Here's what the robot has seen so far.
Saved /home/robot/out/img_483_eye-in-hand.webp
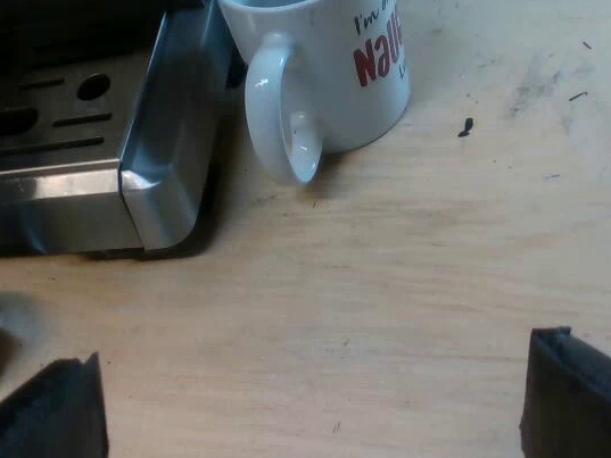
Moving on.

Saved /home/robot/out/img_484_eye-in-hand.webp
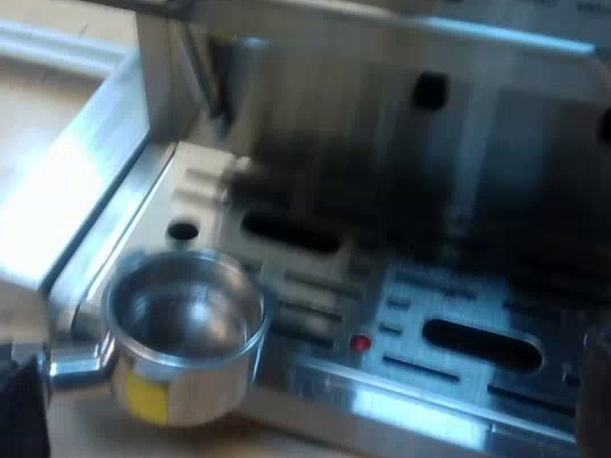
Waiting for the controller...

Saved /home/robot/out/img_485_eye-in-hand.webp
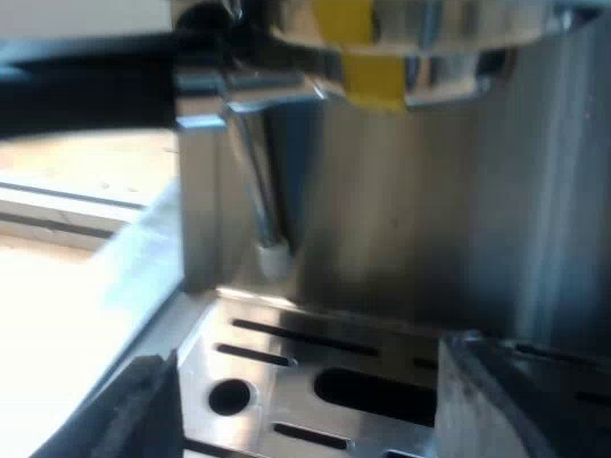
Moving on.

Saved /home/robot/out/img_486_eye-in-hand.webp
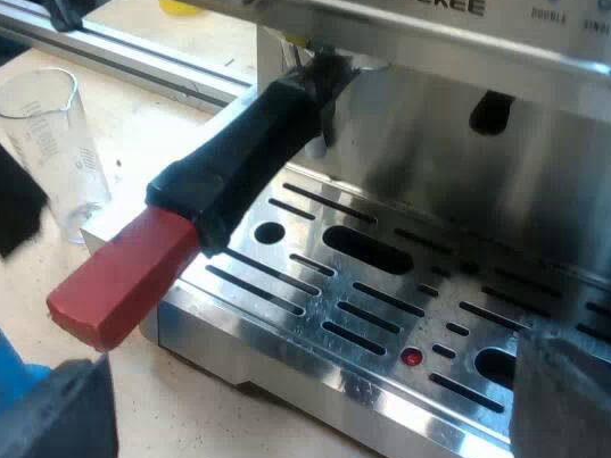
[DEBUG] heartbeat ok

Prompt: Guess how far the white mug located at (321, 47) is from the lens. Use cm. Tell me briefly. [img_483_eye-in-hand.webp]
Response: 30.8 cm, roughly.

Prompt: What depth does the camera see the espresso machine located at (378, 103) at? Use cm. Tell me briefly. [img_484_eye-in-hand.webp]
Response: Approximately 35.0 cm.

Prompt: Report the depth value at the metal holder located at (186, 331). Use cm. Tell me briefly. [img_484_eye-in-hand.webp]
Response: 31.1 cm.

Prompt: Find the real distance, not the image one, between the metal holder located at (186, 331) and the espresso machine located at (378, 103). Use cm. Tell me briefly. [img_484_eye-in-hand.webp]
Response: Around 14.6 cm.

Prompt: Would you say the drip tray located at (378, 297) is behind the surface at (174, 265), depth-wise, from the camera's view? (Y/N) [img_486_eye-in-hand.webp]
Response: Y

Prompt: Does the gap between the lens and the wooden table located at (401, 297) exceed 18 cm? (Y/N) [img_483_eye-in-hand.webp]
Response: Y

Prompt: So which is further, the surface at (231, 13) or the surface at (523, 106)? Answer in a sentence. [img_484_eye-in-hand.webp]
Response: The surface at (523, 106) is more distant.

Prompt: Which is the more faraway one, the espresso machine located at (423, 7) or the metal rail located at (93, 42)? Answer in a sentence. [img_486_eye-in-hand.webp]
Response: I think the metal rail.

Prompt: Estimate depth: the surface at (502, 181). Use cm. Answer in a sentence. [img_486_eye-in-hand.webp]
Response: It's roughly 36.7 cm from the lens.

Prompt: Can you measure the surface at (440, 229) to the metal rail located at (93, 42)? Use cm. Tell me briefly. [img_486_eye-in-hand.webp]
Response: Around 39.8 cm, point to point.

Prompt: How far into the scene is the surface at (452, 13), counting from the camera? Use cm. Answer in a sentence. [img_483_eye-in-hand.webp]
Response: I'd estimate 40.8 cm.

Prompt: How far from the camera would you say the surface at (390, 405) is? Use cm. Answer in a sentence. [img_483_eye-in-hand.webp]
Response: The camera is 28.2 cm from the surface at (390, 405).

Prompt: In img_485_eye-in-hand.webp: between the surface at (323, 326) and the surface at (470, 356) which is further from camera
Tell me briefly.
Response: The surface at (323, 326), I'd say.

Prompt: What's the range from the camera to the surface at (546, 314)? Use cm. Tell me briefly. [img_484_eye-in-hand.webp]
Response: 34.4 cm, roughly.

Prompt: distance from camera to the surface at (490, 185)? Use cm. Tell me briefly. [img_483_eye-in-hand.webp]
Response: Maybe 33.2 cm.

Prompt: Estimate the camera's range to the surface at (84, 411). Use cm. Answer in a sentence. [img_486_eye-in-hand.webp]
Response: It's about 9.2 cm away.

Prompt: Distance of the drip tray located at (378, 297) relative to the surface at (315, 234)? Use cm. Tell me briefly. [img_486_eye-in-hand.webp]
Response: ~5.8 cm

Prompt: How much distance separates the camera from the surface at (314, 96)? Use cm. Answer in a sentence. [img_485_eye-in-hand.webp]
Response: Its depth is about 18.6 cm.

